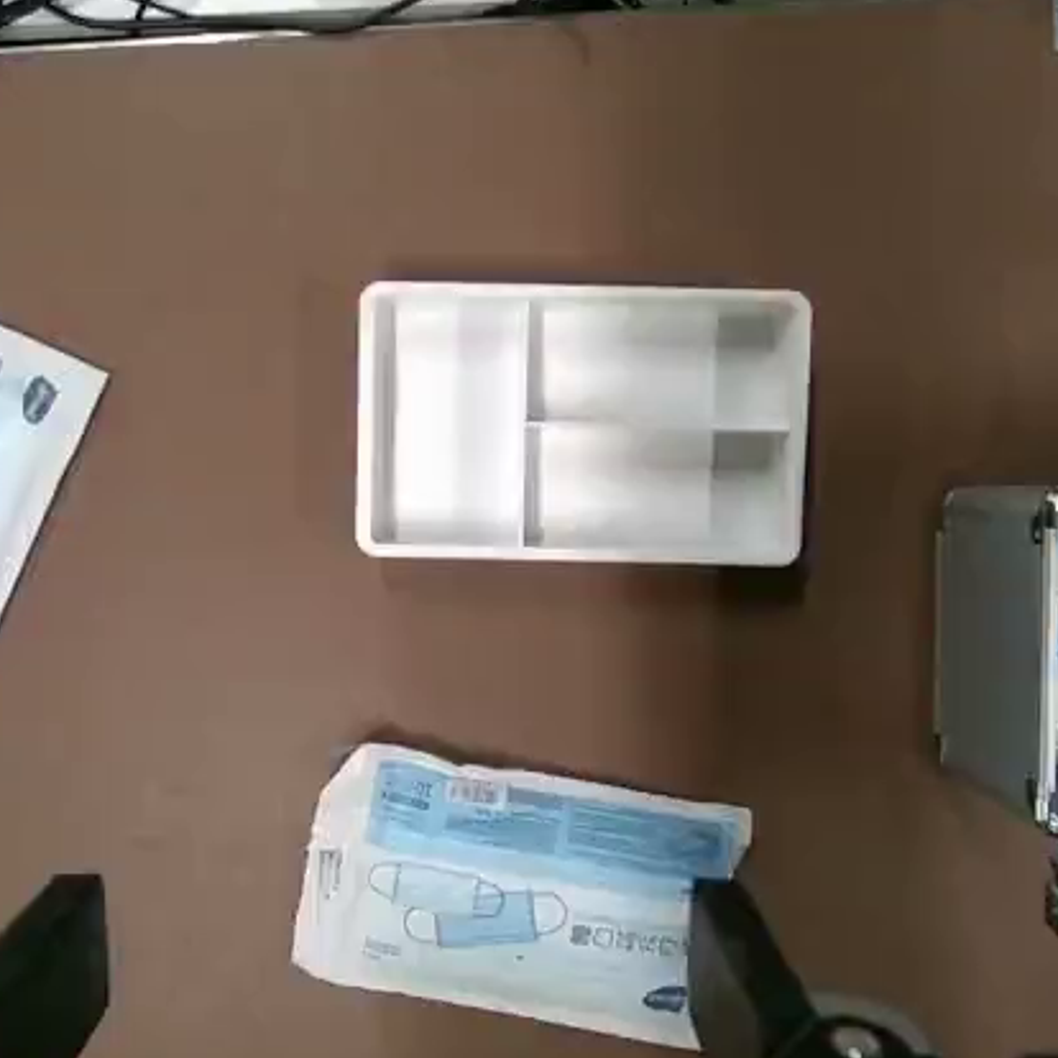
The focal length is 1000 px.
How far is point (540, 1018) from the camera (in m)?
0.568
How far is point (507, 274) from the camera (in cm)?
55.0
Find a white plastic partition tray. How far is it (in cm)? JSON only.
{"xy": [550, 422], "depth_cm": 55.2}
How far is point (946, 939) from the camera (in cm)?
57.0
